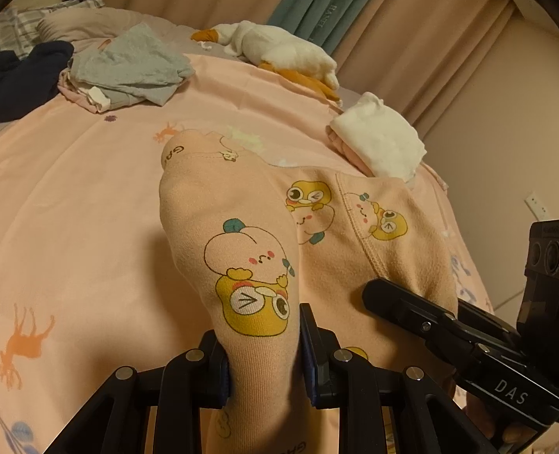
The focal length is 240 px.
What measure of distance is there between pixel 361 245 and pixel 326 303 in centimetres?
3.8

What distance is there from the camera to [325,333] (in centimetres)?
9.0

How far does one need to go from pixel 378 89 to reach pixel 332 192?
1.482 metres

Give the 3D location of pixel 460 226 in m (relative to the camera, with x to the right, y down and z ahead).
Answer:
(0.996, -0.031, 1.047)

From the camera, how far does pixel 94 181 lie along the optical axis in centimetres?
22.2

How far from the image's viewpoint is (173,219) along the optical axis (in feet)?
0.333

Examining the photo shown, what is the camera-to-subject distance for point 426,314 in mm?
94

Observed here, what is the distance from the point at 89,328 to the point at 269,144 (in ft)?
1.440

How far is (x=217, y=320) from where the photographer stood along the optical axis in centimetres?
8.1

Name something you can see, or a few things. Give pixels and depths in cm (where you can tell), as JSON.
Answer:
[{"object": "dark blue garment", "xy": [11, 82]}, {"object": "folded white cloth", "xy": [380, 142], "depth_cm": 56.8}, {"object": "white plush goose", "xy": [285, 48], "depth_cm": 64.0}, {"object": "pink sheet", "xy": [77, 199], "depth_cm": 19.6}, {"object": "curtain", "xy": [409, 40]}]

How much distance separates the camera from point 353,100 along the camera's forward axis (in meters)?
1.025

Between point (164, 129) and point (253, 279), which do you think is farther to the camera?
point (164, 129)

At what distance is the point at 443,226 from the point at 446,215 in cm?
8.7

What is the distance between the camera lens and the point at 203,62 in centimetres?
47.9

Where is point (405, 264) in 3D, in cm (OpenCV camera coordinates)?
(6.8, 1.9, 11.5)

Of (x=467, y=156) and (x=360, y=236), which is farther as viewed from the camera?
(x=467, y=156)

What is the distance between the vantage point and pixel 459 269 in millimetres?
564

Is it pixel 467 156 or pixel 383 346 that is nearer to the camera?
pixel 383 346
